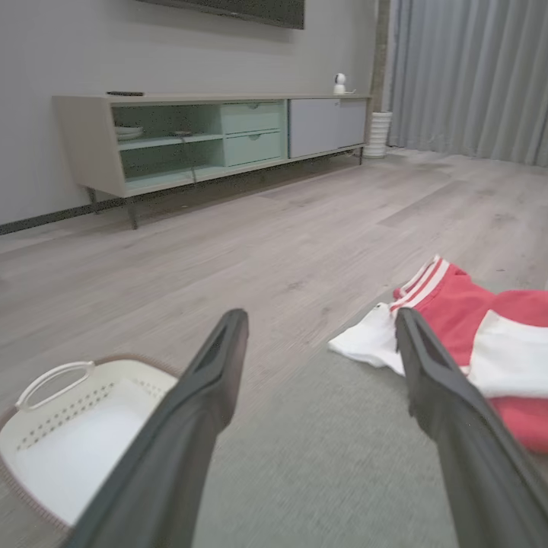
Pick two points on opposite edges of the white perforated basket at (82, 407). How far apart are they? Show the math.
Physical size: about 23.6 cm
Edge pixels: (19, 495), (119, 356)
Size in the image = sqrt((119 - 19)^2 + (495 - 356)^2) = 171 px
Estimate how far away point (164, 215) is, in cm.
174.1
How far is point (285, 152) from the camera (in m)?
2.137
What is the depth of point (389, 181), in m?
2.462
